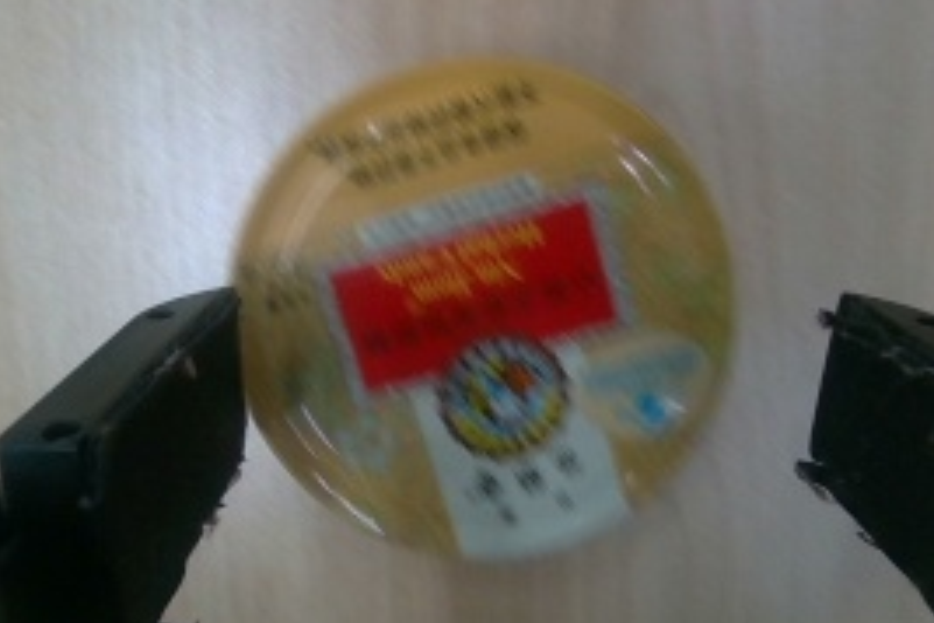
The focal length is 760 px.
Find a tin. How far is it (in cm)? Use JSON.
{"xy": [484, 302], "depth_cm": 10.9}
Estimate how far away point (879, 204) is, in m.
0.129
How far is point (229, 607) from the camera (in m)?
0.139
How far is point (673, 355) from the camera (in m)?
0.111
